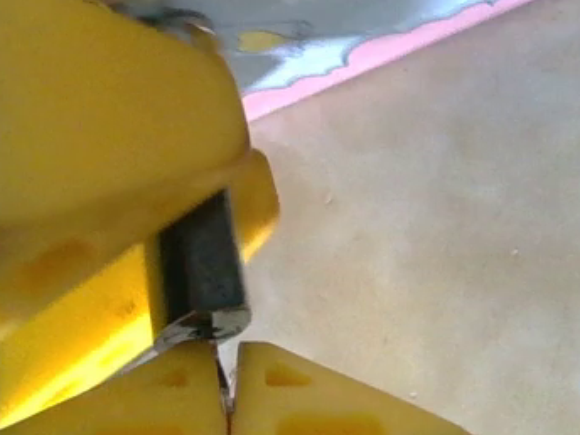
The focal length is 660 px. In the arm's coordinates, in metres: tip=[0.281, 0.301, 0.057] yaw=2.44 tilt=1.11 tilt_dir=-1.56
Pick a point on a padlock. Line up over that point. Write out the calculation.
Padlock: pixel (204, 262)
Going straight down, the gripper lands at: (418, 358)
Error right in the picture ≈ 0.013 m (as if seen from straight overhead; perspective puts the point's pixel left of the landing spot)
Error up in the picture ≈ 0.015 m
Picture right, in the arm's axes = (cos(yaw), sin(yaw)) = (cos(2.44), sin(2.44)) = (-0.764, 0.645)
Picture up, in the arm's axes = (-sin(yaw), cos(yaw)) = (-0.645, -0.764)
Move = error right × picture right + error up × picture up = 0.013 × (-0.764, 0.645) + 0.015 × (-0.645, -0.764) = (-0.020, -0.003) m
New position = tip + move = (0.281, 0.301) + (-0.020, -0.003) = (0.261, 0.298) m
Length of the move = √((-0.020)² + (-0.003)²) = 0.02022 m
Lined up before the move (within 0.02 m)? 0.02022 ≥ 0.02, so no
